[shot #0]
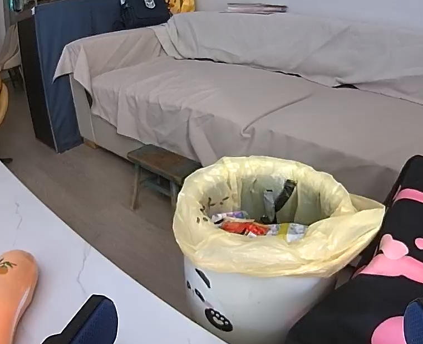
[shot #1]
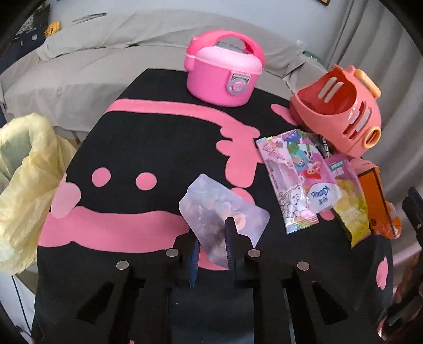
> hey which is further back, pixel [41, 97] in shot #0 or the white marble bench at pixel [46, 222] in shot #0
pixel [41, 97] in shot #0
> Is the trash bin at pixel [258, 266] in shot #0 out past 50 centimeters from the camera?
No.
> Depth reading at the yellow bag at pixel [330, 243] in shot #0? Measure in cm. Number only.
36
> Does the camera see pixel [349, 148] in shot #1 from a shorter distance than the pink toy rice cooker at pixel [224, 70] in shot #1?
No.
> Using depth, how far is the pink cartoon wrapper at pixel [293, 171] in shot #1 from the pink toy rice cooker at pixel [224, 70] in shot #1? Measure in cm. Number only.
15
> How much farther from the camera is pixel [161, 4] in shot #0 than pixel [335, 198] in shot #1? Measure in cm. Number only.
178
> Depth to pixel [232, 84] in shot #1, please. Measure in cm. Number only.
19
